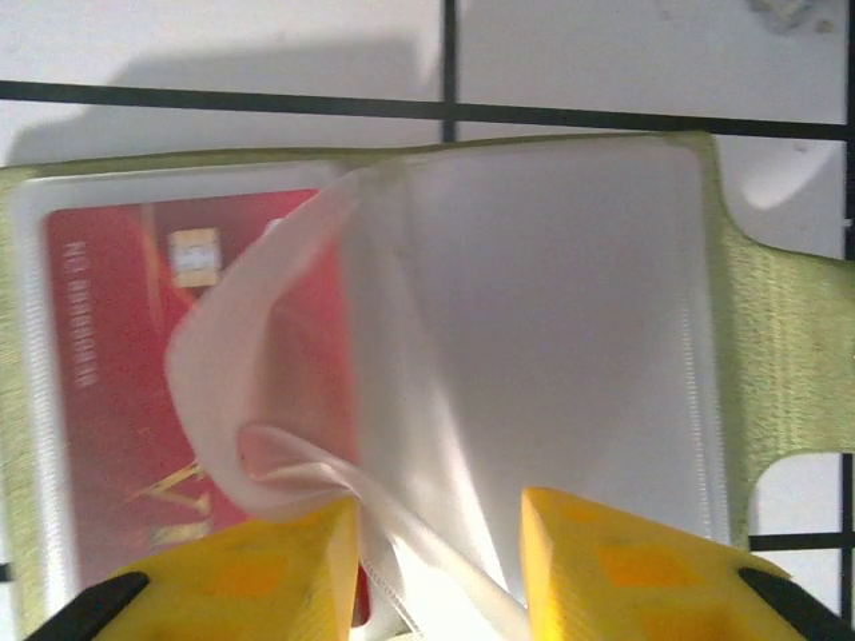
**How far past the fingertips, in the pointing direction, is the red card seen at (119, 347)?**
About 2.3 centimeters

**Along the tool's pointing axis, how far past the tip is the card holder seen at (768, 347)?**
About 4.2 centimeters

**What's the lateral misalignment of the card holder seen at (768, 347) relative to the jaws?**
Right by 7.9 centimeters

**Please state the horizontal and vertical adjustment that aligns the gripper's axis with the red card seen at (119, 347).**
Left by 6.3 centimeters / up by 2.2 centimeters

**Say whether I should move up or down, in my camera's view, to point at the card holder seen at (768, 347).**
Up

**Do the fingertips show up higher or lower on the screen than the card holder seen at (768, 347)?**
Lower

